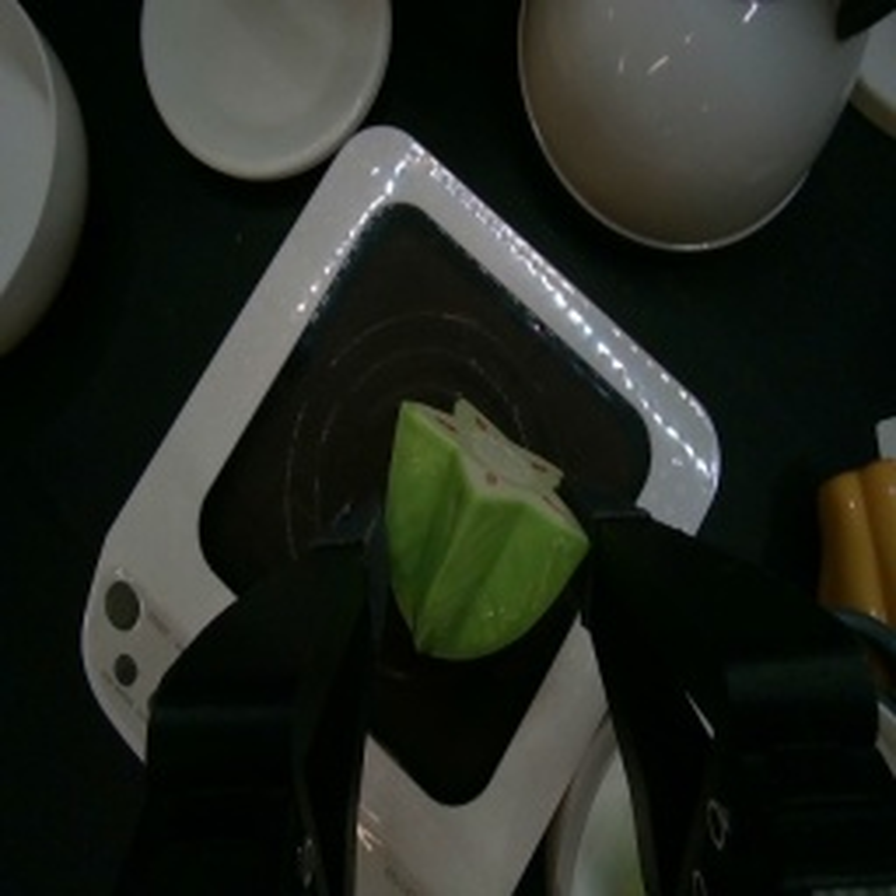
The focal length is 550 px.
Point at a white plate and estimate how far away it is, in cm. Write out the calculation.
Location: (257, 92)
Edges: (152, 89), (376, 89)
Apparent span = 376 - 152 = 224 px
True span ≈ 8.5 cm
Distance from the camera = focal length × true span / apparent span = 550 × 8.5 / 224 = 20.9 cm
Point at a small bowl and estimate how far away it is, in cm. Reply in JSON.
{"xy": [57, 176], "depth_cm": 18.6}
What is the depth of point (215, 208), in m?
0.214
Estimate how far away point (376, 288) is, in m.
0.187
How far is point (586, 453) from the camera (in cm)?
18.0
